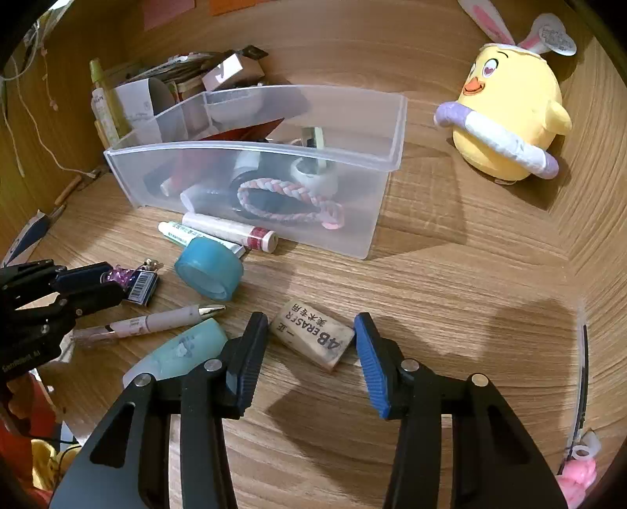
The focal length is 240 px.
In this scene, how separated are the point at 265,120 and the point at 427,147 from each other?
0.206 m

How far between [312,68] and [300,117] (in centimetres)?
14.7

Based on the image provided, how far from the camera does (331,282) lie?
147 millimetres

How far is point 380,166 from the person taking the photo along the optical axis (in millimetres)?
97

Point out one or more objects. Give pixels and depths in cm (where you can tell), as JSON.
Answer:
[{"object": "packet", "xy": [135, 280], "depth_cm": 14.5}, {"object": "tan eraser", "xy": [314, 337], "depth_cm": 11.5}, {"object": "yellow plush chick", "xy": [510, 118]}]

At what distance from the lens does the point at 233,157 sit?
0.402 ft

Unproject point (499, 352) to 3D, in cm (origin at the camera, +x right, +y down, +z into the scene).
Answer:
(11.6, 5.6, 10.6)

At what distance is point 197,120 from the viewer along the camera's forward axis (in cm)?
25.2

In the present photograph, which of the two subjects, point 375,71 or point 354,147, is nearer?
point 354,147

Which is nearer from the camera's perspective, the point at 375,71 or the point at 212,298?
the point at 212,298

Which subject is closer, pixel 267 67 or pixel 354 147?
pixel 354 147

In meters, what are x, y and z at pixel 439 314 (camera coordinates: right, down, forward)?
(0.078, 0.033, 0.127)

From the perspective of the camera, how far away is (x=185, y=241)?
16.2 centimetres

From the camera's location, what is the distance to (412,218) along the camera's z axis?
0.586ft

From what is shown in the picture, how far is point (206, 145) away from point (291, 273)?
0.312 feet

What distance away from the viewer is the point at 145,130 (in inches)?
7.43

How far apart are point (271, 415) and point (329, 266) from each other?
0.095m

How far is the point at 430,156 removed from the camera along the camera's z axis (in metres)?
0.246
